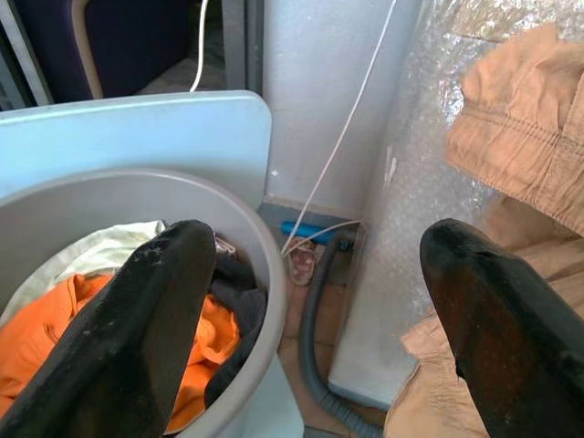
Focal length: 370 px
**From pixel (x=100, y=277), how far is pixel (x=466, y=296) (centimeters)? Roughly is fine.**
40 cm

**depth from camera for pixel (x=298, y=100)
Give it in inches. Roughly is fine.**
It's about 36 in away.

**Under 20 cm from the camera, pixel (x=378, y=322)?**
No.

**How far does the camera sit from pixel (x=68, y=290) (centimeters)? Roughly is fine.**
I'd estimate 37 cm.

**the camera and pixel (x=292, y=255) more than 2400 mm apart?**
No.

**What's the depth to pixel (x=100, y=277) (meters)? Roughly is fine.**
It's roughly 0.40 m from the lens.

